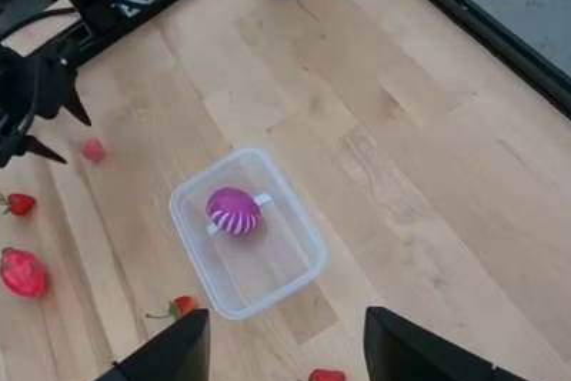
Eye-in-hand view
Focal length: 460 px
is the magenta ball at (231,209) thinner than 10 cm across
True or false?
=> true
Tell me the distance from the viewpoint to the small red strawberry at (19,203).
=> Looks like 62.9 cm.
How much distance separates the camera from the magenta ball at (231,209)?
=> Around 48.5 cm.
